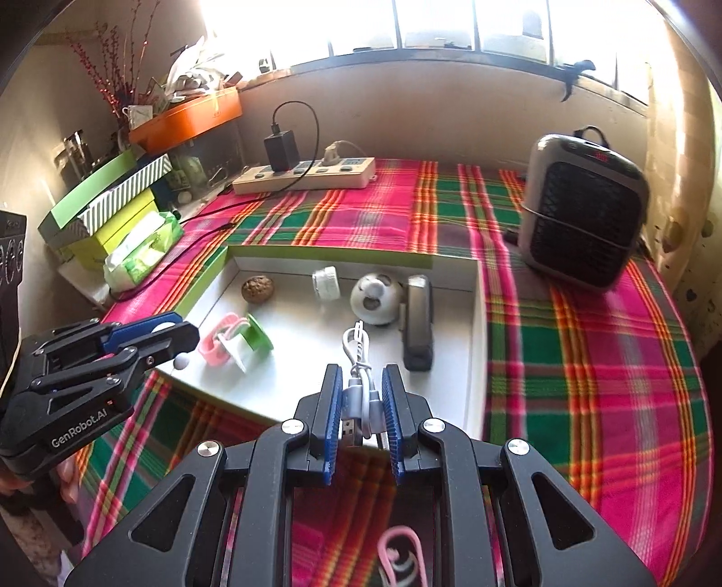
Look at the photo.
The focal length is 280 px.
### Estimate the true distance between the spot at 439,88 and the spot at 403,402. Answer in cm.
My estimate is 51.2 cm.

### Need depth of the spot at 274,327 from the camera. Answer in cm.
Depth: 22.4 cm.

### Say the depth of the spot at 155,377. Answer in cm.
About 20.2 cm.

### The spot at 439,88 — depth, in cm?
Approximately 36.8 cm.

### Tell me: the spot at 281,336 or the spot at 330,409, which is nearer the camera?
That's the spot at 330,409.

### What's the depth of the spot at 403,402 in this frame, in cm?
Around 9.0 cm.

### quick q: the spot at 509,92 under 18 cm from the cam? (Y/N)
N

